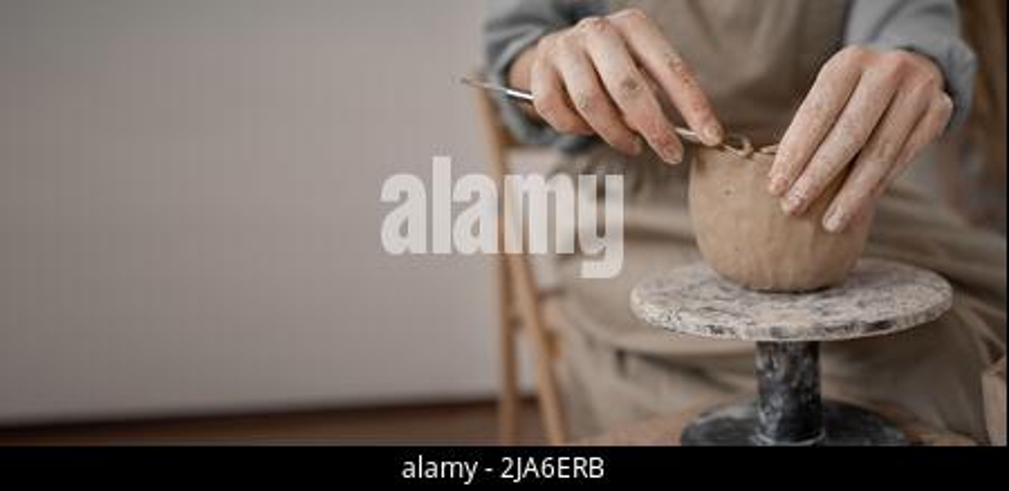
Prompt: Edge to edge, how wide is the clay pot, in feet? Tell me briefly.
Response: Something like 0.4 ft.

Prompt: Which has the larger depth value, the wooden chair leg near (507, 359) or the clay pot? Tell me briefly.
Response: Probably the wooden chair leg.

